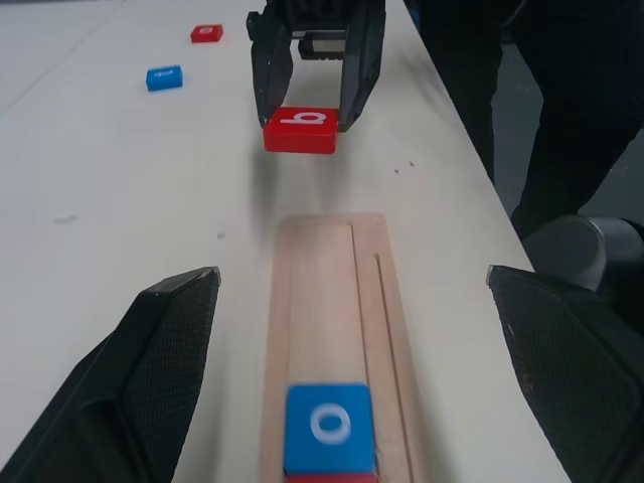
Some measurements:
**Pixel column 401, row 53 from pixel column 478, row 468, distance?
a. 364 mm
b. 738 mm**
a

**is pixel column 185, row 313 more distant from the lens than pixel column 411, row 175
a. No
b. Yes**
a

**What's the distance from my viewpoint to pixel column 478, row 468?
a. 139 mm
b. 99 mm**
a

